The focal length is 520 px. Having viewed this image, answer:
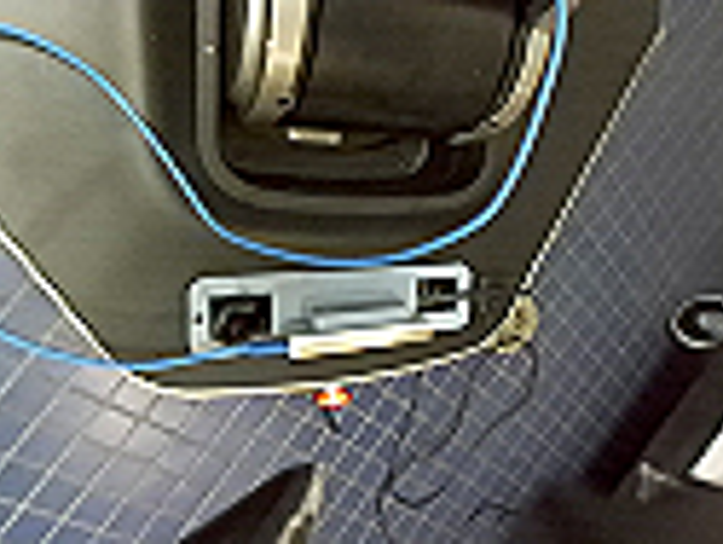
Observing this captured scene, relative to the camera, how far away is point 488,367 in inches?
36.96

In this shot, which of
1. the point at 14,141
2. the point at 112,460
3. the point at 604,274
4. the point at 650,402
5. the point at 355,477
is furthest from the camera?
the point at 650,402

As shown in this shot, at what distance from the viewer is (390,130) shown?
0.319 m

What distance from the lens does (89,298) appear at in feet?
0.996

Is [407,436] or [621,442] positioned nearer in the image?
[407,436]

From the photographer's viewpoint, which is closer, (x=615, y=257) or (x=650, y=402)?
(x=615, y=257)

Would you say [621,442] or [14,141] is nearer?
[14,141]

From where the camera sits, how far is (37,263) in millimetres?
290

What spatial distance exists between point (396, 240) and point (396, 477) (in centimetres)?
63.7

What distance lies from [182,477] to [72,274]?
1.689ft

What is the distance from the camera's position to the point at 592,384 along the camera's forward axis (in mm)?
1084

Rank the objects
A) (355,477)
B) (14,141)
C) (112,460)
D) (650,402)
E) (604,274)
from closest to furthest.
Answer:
(14,141)
(112,460)
(355,477)
(604,274)
(650,402)

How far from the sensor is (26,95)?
276 mm

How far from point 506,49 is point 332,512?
769 millimetres

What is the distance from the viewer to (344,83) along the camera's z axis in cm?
27.2

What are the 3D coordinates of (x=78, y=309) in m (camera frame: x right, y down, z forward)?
(-0.162, 0.022, 0.302)

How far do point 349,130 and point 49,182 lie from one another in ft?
0.552

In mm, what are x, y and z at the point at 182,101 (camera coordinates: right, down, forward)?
(-99, -95, 295)

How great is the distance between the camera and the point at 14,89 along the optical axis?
10.77 inches

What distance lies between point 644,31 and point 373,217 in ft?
1.057

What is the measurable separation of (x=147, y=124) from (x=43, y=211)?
73 mm

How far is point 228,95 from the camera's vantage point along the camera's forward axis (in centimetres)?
28.7

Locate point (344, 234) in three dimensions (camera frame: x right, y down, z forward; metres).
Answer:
(-0.012, -0.026, 0.367)
